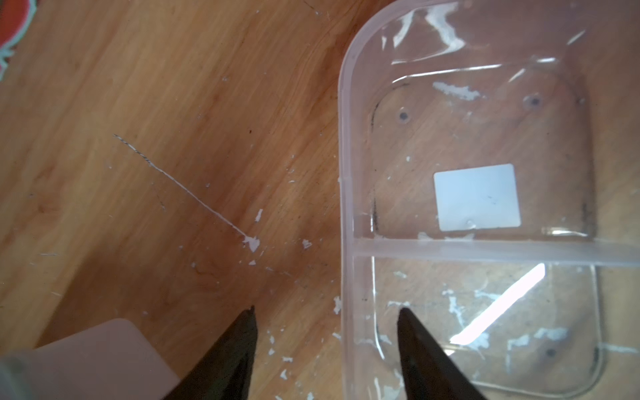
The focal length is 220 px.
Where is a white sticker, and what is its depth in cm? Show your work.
Location: (476, 193)
Opposite edges: (473, 168), (480, 228)
Apparent span = √((480 − 473)² + (228 − 168)²) = 60 px
Actual span ≈ 3.5 cm
Depth = focal length × actual span / apparent span = 220 × 3.5 / 60 = 12.8 cm
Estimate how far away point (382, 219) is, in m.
0.151
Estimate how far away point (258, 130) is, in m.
0.177
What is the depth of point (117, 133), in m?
0.211
